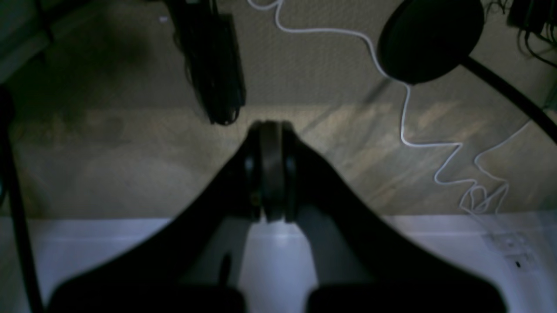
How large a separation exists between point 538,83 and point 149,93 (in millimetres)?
1021

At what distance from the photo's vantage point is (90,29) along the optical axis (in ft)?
1.647

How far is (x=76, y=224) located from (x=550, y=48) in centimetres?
170.7

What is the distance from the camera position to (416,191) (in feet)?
3.053

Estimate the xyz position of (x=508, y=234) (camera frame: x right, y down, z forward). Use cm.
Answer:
(94.6, 31.8, 96.7)

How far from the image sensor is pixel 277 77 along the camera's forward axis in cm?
58.7

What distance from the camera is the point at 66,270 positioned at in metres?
0.948

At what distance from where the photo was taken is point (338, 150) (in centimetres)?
76.6

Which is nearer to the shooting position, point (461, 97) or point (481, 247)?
point (461, 97)

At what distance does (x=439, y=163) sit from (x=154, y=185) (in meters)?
1.019

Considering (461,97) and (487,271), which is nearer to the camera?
(461,97)

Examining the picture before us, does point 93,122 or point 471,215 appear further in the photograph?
point 471,215

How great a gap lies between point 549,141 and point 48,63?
4.734ft

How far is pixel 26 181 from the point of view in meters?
0.851

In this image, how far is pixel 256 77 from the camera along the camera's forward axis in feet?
1.920

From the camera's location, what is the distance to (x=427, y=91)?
0.623 m

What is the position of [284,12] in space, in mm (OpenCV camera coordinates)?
(12, -297, 487)

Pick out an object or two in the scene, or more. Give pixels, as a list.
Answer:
- white cord (419, 145)
